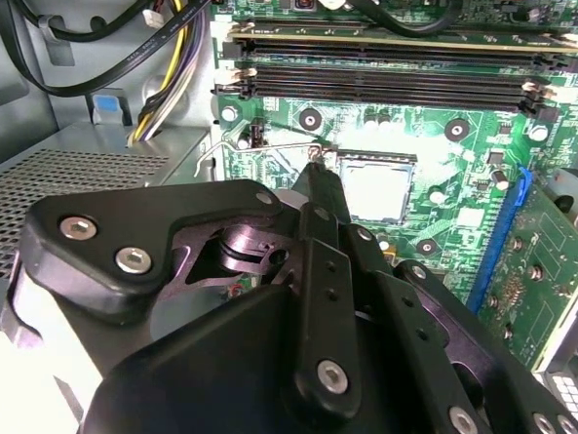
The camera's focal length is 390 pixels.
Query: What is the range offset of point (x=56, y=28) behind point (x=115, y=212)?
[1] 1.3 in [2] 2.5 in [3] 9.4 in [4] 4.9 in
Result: 4
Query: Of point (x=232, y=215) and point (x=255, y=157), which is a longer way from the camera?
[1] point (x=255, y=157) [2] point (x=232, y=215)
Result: 1
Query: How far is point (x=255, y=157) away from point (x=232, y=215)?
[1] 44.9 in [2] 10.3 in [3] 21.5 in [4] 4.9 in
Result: 4
